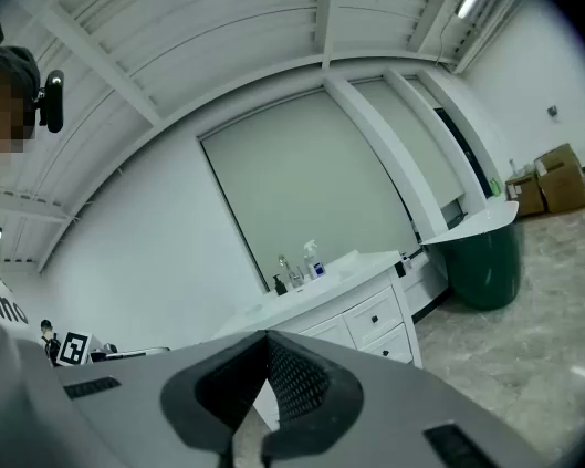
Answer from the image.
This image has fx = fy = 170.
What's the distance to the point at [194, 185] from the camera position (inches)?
around 50.9 inches
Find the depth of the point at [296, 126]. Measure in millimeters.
around 1636 millimeters
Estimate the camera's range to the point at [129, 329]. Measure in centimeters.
around 103.1 centimeters
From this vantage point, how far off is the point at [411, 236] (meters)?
around 1.556 meters
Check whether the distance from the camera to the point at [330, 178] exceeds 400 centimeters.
no
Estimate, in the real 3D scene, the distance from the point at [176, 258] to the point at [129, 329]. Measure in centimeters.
around 97.3 centimeters
